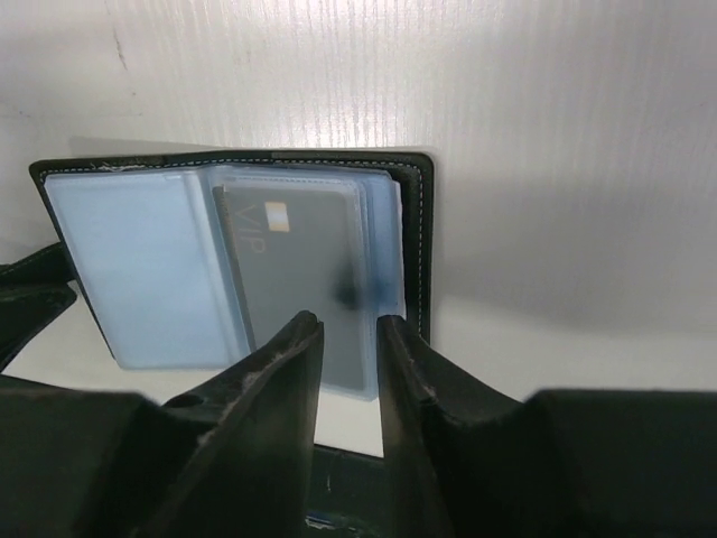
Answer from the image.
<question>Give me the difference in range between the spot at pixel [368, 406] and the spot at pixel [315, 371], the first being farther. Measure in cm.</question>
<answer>7.8 cm.</answer>
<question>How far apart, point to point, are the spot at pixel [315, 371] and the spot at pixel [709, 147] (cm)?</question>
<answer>12.9 cm.</answer>
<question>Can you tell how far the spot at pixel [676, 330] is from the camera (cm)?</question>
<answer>14.7 cm.</answer>
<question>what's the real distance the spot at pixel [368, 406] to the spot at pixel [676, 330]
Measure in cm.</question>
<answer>12.9 cm.</answer>
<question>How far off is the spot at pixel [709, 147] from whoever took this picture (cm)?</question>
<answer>12.0 cm.</answer>
